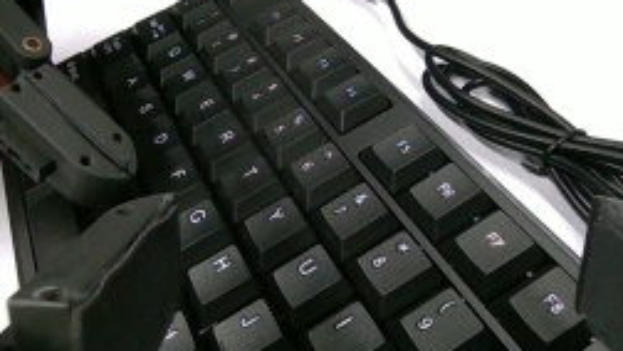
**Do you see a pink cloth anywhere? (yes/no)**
no

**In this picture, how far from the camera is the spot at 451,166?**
5.5 in

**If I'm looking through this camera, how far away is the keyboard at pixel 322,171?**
5.9 in

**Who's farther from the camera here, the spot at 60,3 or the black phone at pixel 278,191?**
not in the image

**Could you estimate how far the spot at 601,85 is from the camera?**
7.0 in

